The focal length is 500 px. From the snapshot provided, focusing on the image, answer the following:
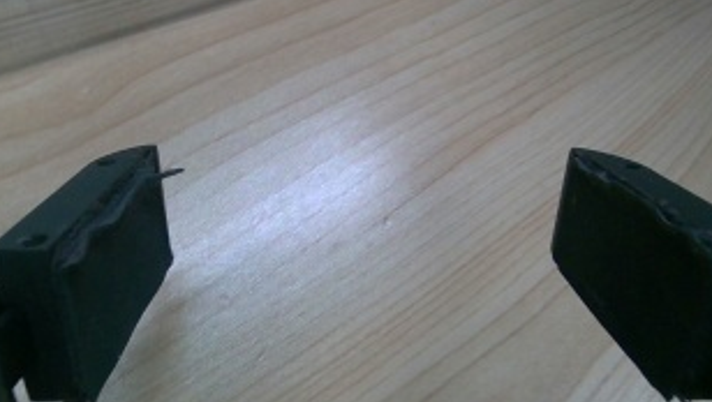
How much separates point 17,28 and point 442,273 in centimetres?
14.3

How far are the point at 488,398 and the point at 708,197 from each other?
0.12 m

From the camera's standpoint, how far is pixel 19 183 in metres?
0.12

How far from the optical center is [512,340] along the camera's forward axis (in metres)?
0.14

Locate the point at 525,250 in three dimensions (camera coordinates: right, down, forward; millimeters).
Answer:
(51, 15, 154)

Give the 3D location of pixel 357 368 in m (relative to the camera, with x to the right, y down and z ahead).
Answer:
(0.000, 0.041, 0.126)

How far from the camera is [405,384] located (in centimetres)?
12.7

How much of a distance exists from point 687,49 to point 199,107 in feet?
0.68

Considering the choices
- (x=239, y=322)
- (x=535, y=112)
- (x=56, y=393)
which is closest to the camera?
(x=56, y=393)

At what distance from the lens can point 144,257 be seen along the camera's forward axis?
0.300 ft

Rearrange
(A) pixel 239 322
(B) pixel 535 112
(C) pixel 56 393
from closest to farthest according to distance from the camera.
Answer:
(C) pixel 56 393, (A) pixel 239 322, (B) pixel 535 112

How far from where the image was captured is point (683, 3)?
0.23 metres

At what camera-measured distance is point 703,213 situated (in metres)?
0.08

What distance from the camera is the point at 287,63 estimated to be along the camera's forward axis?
160 mm

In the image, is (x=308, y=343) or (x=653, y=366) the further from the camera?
(x=308, y=343)

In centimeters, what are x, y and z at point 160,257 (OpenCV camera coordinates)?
(-4.0, 1.2, 10.2)

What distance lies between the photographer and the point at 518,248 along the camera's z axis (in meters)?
0.15

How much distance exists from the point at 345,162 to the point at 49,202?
0.09 m

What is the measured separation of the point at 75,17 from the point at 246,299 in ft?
0.34

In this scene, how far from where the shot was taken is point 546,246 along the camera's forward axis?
15.6 centimetres

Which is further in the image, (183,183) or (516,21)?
(516,21)

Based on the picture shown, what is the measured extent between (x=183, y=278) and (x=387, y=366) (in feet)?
0.18

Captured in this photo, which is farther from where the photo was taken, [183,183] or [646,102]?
[646,102]
